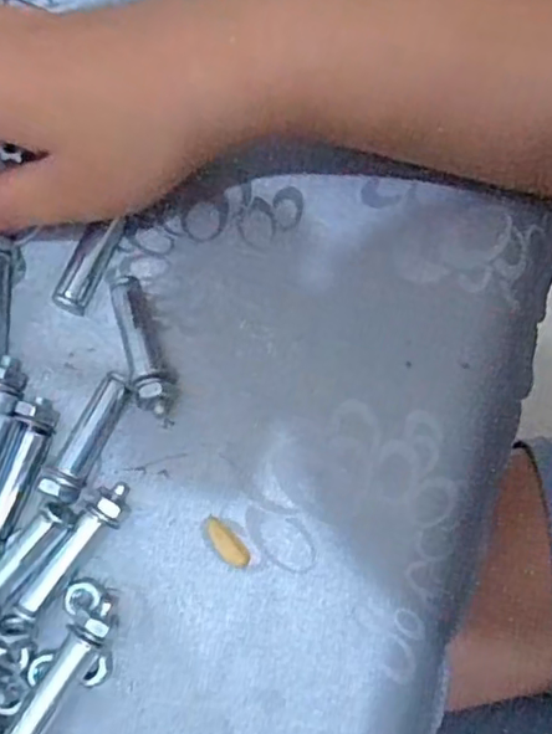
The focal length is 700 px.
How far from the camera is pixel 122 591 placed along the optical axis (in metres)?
0.241

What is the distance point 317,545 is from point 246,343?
0.270ft

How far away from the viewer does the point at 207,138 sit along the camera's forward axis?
0.246 meters

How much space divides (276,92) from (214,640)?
0.604 feet

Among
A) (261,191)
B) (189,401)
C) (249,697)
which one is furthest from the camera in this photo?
(261,191)

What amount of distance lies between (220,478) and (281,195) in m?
0.116

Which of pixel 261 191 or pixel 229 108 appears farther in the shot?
pixel 261 191

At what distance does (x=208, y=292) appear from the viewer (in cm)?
28.2

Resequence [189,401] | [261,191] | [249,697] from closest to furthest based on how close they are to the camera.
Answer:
[249,697], [189,401], [261,191]

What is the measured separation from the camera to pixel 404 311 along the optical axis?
27.3cm

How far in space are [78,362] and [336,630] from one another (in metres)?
0.139

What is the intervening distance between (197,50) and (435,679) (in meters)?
0.227

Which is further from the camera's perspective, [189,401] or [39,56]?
[189,401]

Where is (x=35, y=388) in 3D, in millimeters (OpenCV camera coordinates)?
(-91, 10, 271)

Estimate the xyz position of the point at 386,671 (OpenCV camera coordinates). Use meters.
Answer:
(0.039, 0.107, 0.228)

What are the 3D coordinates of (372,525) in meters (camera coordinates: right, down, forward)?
(0.035, 0.059, 0.246)

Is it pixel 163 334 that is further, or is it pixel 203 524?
pixel 163 334

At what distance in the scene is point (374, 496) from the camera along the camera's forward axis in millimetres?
250

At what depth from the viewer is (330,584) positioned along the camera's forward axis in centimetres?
23.9

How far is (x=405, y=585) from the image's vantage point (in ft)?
0.783

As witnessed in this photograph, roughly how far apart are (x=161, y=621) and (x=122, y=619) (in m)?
0.013

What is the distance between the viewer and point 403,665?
231 mm

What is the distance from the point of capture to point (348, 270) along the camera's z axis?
0.921 feet
